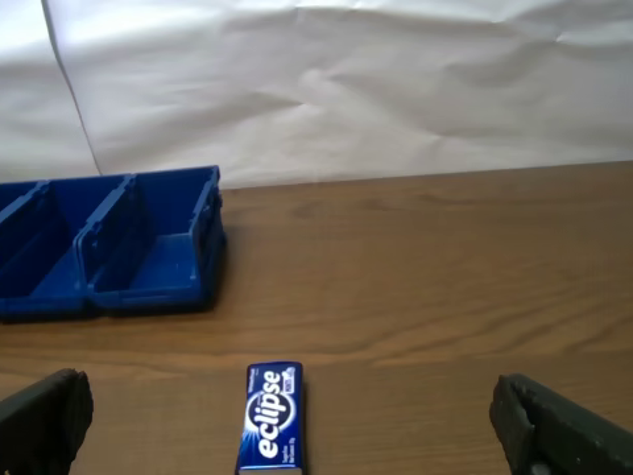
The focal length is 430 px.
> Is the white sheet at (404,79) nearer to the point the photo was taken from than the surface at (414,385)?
no
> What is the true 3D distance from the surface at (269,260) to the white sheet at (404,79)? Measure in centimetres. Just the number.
28.8
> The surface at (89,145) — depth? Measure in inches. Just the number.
21.7
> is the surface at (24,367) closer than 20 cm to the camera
no
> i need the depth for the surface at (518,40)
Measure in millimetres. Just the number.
534
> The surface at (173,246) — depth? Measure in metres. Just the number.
0.481
